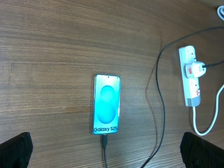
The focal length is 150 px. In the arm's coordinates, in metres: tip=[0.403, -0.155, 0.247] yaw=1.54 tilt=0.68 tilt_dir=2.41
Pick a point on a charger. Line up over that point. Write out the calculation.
Charger: pixel (103, 152)
Where the gripper would land: (50, 105)
Offset right in the image ≈ 0.130 m
Offset up in the image ≈ -0.120 m
Image right, in the arm's axes = (cos(yaw), sin(yaw)) = (cos(1.54), sin(1.54)) = (0.031, 1.000)
Image up, in the arm's axes = (-sin(yaw), cos(yaw)) = (-1.000, 0.031)
Move = offset right * image right + offset up * image up = 0.130 * (0.031, 1.000) + (-0.120) * (-1.000, 0.031) = (0.124, 0.126) m
New position = tip + move = (0.403, -0.155) + (0.124, 0.126) = (0.527, -0.029) m
Length of the move = sqrt(0.124^2 + 0.126^2) = 0.177 m
Lined up before moving (within 0.02 m)? 0.177 >= 0.02, so no
